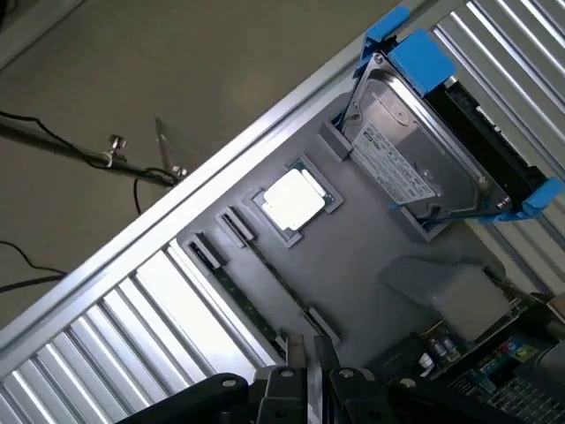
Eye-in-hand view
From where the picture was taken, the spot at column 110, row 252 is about 31.5 cm away.
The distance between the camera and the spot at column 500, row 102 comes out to 31.2 cm.
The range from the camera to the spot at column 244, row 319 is 30.0 cm.
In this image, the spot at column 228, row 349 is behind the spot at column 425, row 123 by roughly 14.6 cm.
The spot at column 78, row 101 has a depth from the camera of 120.6 cm.
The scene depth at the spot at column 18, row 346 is 31.4 cm.
